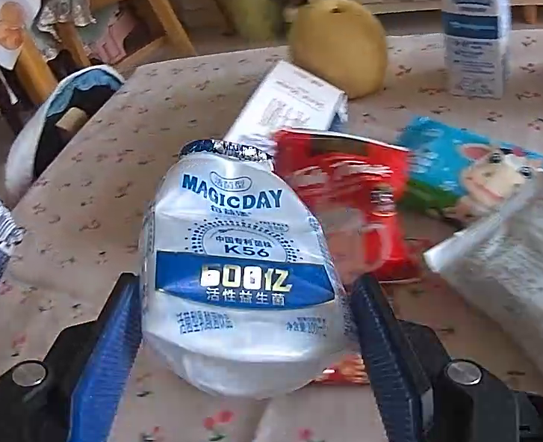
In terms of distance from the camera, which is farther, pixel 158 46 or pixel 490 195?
pixel 158 46

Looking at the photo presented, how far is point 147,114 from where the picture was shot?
0.436 meters

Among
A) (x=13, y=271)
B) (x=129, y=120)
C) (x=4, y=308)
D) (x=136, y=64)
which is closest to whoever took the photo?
(x=4, y=308)

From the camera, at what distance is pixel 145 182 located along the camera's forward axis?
1.166 ft

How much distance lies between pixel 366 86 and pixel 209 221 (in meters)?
0.250

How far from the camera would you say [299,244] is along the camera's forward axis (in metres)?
0.123

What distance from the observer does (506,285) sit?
181 millimetres

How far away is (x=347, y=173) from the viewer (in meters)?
0.234

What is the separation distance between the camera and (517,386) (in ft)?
0.573

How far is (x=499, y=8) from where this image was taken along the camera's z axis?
0.839 feet

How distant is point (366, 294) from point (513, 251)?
4.87 inches

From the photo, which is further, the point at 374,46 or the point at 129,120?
the point at 129,120

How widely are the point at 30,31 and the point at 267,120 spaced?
130.6 centimetres

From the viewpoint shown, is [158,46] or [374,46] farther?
[158,46]

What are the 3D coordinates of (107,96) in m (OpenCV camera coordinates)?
(-0.223, -0.167, 0.584)

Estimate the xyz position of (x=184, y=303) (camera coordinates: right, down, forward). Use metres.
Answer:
(-0.021, 0.020, 0.109)

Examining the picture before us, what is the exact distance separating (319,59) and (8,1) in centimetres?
120.6

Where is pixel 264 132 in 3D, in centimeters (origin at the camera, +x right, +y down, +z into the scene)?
(-0.4, -5.5, 28.0)

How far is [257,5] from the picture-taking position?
1.419 meters

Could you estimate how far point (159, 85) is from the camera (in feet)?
1.560

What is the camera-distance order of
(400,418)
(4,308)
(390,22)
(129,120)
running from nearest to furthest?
(400,418)
(4,308)
(129,120)
(390,22)

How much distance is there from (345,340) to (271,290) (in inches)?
0.89

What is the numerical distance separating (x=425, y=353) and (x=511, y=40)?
0.364 m
